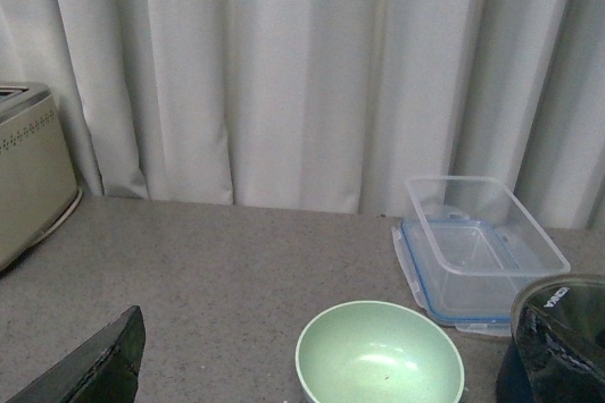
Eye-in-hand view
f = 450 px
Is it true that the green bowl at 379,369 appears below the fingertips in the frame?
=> Yes
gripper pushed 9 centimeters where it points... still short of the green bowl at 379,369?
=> Yes
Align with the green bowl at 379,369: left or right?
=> Right
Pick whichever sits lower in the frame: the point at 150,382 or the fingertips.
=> The point at 150,382
